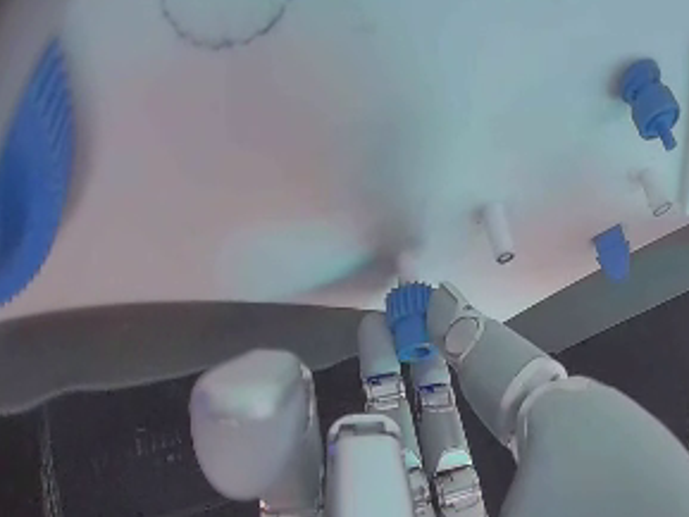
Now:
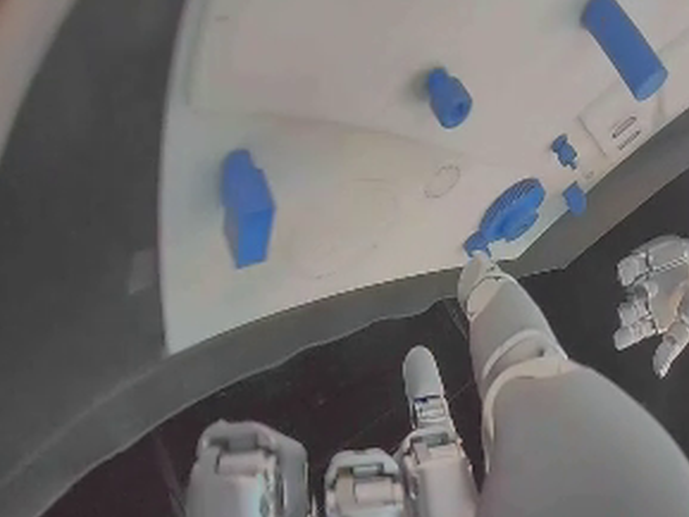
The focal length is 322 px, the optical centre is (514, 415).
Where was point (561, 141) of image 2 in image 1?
[650, 72]
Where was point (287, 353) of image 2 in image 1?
[36, 393]
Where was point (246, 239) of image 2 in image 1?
moved
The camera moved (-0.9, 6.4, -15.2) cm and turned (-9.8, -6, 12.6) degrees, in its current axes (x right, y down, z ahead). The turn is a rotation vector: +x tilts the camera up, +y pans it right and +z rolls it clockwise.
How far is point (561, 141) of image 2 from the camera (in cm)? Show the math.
Same point in image 1: (650, 72)
Lens distortion: too large to triangulate
Depth by eye ≈ 20.0 cm
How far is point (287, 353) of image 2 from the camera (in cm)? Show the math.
Same point in image 1: (36, 393)
Lens distortion: too large to triangulate
Depth by eye ≈ 20.9 cm
